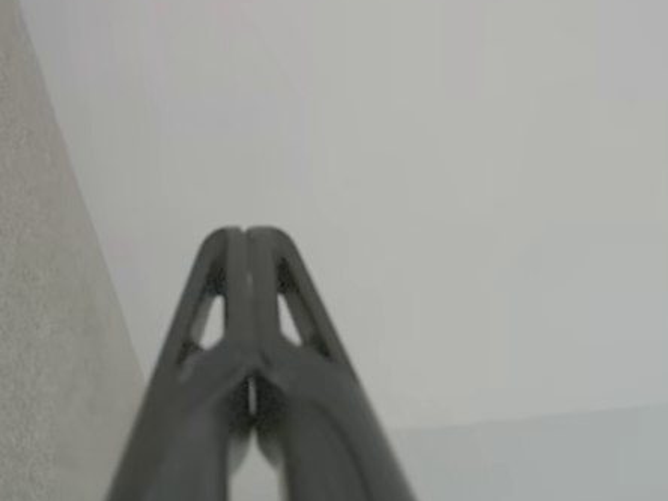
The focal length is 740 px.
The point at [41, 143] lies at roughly 37.6 cm from the camera.
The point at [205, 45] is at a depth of 54.2 cm.
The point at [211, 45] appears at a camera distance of 54.2 cm.
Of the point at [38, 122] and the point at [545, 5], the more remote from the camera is the point at [545, 5].
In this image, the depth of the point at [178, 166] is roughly 59.8 cm.
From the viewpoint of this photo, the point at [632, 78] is 57.6 cm away.
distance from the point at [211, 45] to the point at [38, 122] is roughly 19.7 cm
